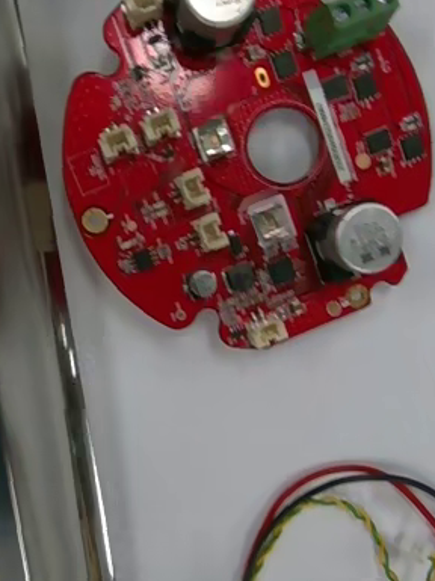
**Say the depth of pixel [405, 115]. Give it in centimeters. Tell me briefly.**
The depth of pixel [405, 115] is 15.6 cm.

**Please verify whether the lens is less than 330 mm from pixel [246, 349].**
Yep

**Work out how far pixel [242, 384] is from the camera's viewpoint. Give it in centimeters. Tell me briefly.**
Along the camera's viewing axis, pixel [242, 384] is 16.5 cm out.

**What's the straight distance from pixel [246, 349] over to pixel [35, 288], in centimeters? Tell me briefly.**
Taking depth into account, pixel [246, 349] and pixel [35, 288] are 5.9 cm apart.

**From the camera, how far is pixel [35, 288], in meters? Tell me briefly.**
From the viewpoint of this photo, pixel [35, 288] is 0.152 m away.

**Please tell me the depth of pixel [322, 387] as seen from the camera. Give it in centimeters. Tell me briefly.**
The camera sees pixel [322, 387] at a depth of 16.6 cm.

